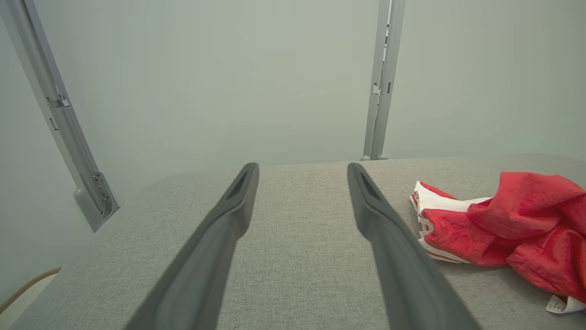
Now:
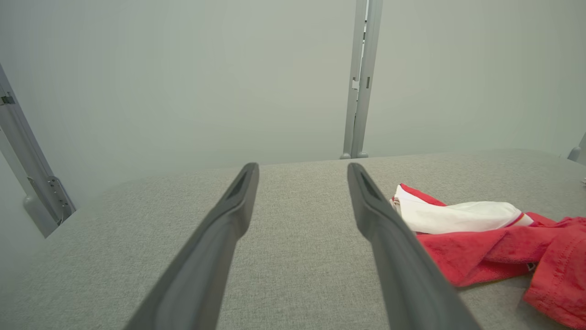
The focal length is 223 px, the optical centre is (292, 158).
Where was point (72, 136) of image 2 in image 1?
[116, 136]
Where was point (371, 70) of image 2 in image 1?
[393, 75]
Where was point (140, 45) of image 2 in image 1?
[179, 55]
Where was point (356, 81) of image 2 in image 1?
[377, 86]
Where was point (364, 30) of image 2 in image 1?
[386, 34]
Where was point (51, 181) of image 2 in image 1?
[96, 176]
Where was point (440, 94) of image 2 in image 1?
[462, 98]
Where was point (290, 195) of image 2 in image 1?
[317, 191]
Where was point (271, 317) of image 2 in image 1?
[307, 288]
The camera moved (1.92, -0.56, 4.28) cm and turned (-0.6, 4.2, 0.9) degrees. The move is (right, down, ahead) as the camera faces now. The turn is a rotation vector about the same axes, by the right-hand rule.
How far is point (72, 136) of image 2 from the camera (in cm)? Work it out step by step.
Match in image 1: (116, 136)
Lens distortion: too large to triangulate
Estimated depth ≈ 65.2 cm
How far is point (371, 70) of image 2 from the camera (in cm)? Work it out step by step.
Match in image 1: (393, 75)
Lens distortion: small
Without the rotation = (393, 75) rotated by (0.6, -4.2, -0.9) degrees = (373, 73)
Shift in y = 73 - 70 = 3 px, too small to triangulate
Estimated depth ≈ 68.8 cm
